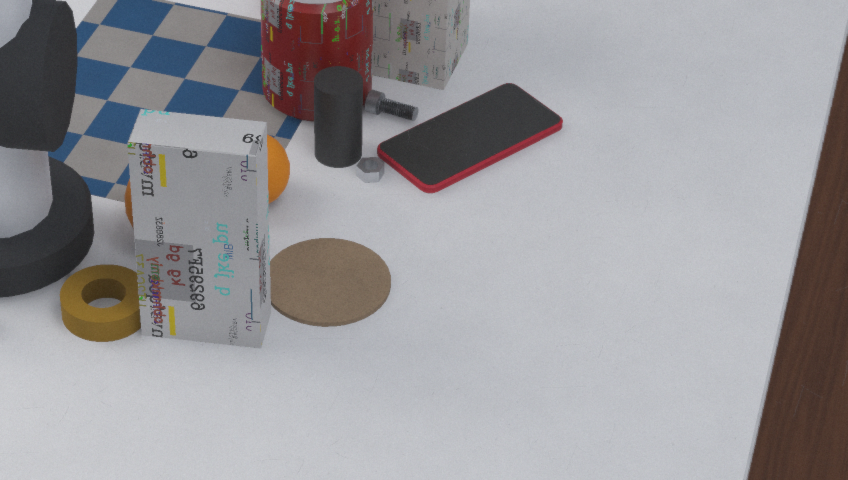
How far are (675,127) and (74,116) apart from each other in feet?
1.586

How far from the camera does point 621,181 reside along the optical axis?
174.3 cm

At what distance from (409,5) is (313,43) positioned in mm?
96

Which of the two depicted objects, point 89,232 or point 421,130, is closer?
point 89,232

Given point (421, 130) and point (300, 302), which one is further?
point (421, 130)

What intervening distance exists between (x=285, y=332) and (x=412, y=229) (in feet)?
0.488

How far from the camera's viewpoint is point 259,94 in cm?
181.6

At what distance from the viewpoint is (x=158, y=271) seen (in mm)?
1552

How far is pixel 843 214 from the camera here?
2726 millimetres

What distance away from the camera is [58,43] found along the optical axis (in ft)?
5.089

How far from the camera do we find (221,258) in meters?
1.536

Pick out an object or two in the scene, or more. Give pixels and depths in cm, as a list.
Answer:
- box (201, 227): 152.0 cm
- phone (469, 137): 176.7 cm

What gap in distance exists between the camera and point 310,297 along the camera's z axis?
1624 mm

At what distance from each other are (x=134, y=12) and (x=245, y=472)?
55.0 centimetres

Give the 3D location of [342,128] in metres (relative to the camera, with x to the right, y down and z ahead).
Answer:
(-0.063, -0.086, 1.722)

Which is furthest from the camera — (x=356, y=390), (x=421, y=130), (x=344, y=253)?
(x=421, y=130)

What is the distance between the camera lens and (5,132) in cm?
153.8

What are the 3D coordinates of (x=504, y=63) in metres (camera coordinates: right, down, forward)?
(0.067, -0.147, 1.859)
